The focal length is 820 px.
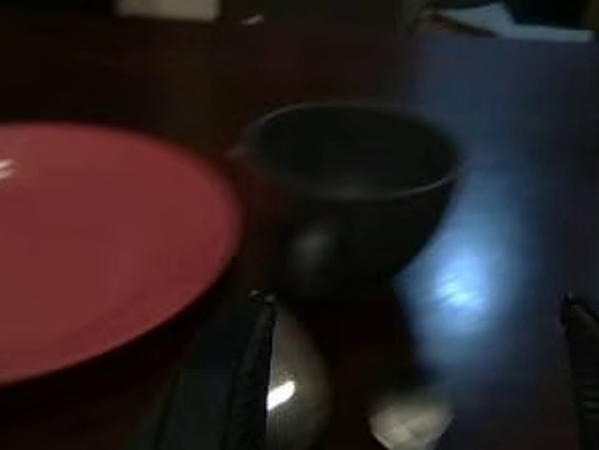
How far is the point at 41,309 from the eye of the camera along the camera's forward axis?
31.8 centimetres

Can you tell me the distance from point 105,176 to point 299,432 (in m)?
0.198

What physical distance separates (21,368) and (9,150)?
18.2cm

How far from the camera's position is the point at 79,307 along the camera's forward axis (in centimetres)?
32.0

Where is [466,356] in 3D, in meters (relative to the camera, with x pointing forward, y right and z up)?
(0.297, 0.061, -0.047)

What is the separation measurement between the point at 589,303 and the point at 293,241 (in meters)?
0.228

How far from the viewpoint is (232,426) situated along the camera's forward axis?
0.256 ft

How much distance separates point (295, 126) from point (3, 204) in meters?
0.139

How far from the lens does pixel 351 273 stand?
1.044ft

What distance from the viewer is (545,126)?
19.99 inches

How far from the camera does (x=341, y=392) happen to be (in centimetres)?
27.7

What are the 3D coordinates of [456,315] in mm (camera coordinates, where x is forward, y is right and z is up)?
(317, 61, -35)

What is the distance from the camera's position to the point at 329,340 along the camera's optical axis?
0.301 m

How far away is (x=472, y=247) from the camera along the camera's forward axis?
0.364 meters

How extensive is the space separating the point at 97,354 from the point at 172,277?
0.053m

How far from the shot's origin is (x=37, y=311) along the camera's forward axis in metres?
0.318

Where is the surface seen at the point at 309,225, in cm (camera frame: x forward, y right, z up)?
(30.9, 0.4, 0.0)
